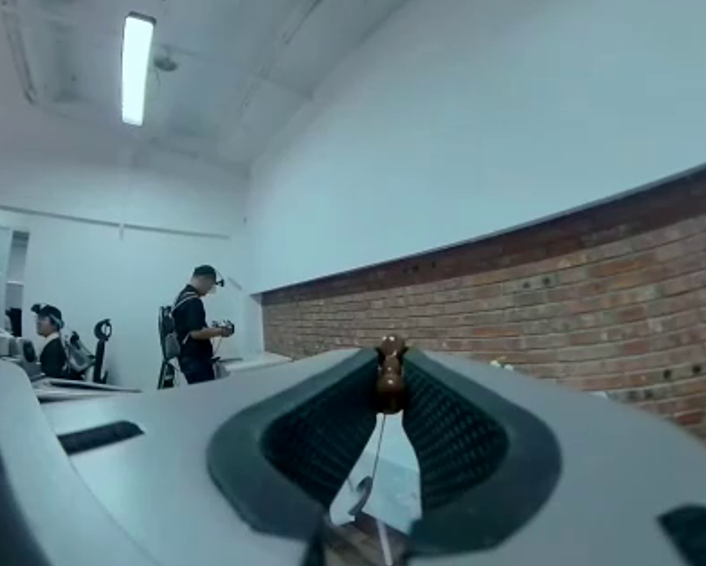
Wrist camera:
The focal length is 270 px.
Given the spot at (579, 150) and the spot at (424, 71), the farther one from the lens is the spot at (424, 71).
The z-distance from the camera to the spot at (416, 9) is 1086 millimeters.
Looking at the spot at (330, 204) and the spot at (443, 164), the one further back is the spot at (330, 204).
